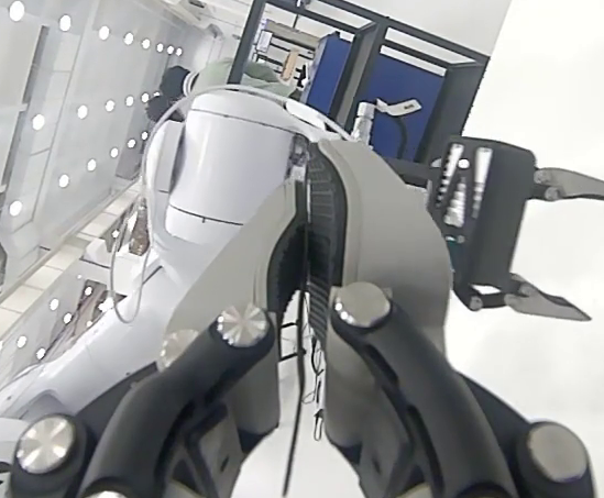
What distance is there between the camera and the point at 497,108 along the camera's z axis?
77.9 centimetres

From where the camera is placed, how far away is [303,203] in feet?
0.390

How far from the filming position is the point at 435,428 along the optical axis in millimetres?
73

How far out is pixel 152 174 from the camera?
347mm

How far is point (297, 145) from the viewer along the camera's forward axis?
0.346 meters

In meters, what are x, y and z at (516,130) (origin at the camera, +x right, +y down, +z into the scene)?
(0.303, -0.162, 0.710)

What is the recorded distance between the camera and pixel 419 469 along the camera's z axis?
0.074 meters

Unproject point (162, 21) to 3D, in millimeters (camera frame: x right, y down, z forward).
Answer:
(-1549, -2653, 5851)

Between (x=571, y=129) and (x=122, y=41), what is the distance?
6146mm

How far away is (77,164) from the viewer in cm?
620.7

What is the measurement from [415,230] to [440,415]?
39mm

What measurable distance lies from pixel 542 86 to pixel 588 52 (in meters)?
0.082

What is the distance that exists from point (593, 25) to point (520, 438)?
68.1 cm

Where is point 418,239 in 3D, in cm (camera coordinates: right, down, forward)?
(2.4, -0.2, 10.2)

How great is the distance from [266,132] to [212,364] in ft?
0.886

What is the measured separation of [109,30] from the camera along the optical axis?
5.748 m

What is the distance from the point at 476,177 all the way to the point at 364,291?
16.5 cm

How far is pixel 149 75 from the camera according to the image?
6.032 meters
